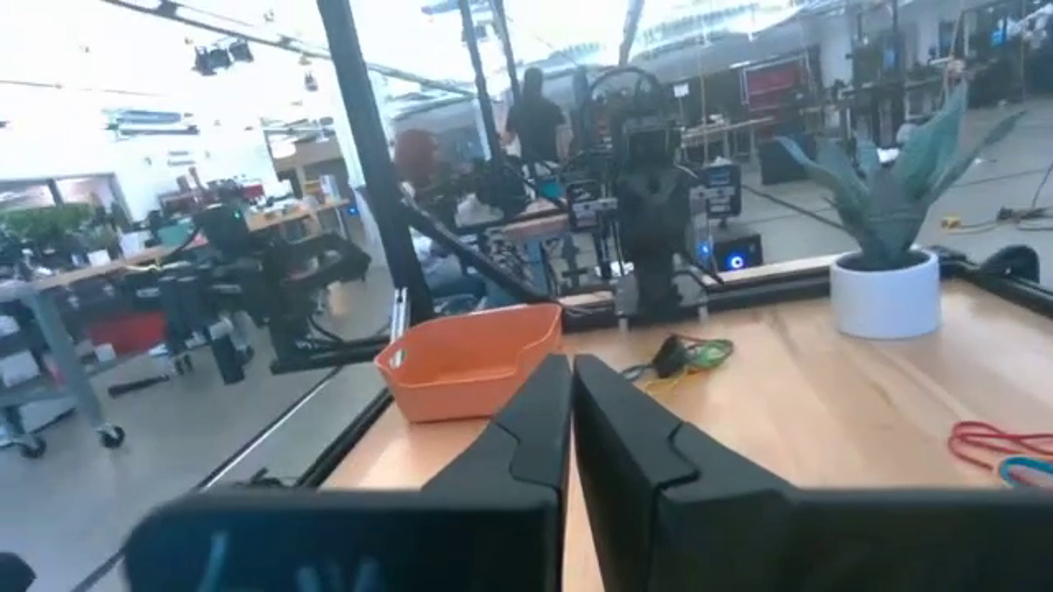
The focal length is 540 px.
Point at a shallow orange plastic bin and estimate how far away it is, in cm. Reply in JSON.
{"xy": [473, 354], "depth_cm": 69.6}
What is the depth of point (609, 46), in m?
3.832
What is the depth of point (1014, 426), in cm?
38.3
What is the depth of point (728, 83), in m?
4.164
